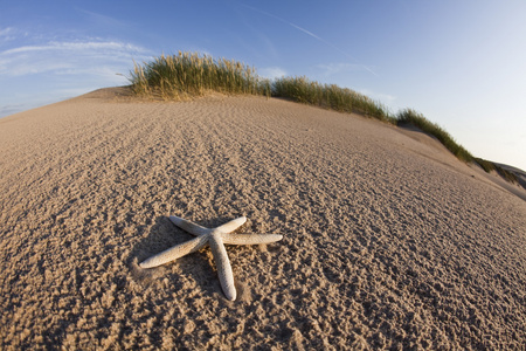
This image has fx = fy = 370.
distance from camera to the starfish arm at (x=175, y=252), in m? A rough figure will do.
I'd say 0.34 m.
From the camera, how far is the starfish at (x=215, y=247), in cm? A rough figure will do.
That's 35 cm.
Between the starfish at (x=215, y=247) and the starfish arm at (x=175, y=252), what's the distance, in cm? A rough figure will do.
It's about 4 cm.
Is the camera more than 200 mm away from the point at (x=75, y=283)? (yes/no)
Yes
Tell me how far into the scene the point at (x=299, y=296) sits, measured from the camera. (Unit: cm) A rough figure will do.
Approximately 32 cm.
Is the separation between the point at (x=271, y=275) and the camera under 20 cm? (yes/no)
No
